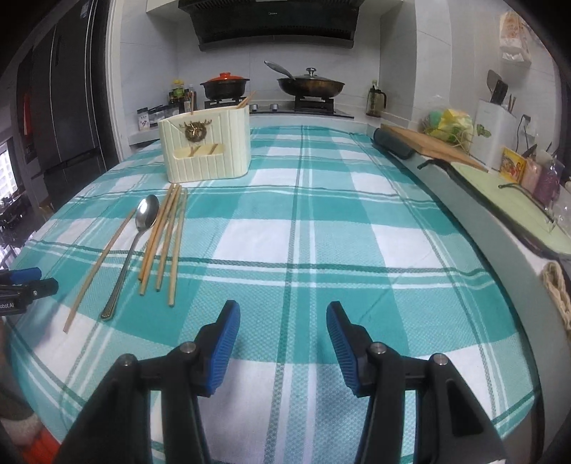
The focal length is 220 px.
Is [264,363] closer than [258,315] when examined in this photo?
Yes

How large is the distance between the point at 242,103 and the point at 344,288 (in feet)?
1.271

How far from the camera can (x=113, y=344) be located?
127 mm

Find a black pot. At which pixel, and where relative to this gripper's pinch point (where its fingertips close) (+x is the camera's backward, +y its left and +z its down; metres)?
(225, 87), offset (-0.666, 0.261, -0.771)

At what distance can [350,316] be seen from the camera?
160mm

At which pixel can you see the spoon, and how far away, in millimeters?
[143, 221], 247 millimeters

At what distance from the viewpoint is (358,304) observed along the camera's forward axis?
16.8cm

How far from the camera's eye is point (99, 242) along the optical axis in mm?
232

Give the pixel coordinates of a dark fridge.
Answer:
[68, 89]

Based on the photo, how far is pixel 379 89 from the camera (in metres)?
0.949

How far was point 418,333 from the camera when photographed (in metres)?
0.141

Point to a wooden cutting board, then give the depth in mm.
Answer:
(428, 145), 370 mm

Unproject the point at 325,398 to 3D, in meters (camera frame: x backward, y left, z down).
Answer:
(-0.111, -0.027, 0.094)

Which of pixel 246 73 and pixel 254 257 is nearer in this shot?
pixel 254 257

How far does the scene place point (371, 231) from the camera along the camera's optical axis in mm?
246

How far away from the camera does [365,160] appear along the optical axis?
18.18 inches

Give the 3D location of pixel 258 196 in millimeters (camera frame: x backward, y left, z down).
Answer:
(-311, 34, -73)

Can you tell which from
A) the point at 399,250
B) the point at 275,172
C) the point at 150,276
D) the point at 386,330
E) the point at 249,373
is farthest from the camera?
the point at 275,172

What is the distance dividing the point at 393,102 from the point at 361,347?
1181 mm

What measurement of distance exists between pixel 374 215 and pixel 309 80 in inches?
30.74

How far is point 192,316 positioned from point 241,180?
264 millimetres

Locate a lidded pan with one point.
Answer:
[311, 86]
